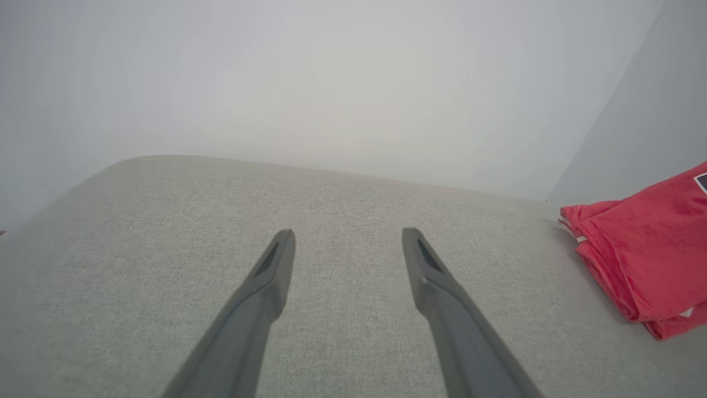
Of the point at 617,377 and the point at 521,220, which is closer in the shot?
the point at 617,377

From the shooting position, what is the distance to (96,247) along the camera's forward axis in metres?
0.24

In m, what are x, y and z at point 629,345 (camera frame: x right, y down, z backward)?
(0.238, 0.133, -0.217)

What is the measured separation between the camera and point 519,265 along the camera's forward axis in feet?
0.89

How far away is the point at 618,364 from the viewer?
203 mm

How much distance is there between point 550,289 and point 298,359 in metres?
0.24

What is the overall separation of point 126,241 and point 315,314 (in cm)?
19.3

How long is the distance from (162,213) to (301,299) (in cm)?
18.3

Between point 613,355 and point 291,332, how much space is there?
26.2cm

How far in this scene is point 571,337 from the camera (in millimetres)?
217

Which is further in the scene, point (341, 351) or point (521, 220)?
point (521, 220)

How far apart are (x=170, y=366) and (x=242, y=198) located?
181 millimetres

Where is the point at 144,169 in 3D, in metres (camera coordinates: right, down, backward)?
(-0.276, -0.028, -0.352)

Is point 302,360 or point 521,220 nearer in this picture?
point 302,360

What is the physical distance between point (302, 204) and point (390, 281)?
0.14 metres

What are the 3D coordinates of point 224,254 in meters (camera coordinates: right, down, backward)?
(-0.117, 0.058, -0.245)

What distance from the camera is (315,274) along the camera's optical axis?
239 mm

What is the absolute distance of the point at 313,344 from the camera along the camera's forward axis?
0.630ft

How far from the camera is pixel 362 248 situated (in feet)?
0.88

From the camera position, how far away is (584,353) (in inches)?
8.18

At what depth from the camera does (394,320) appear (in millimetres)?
213
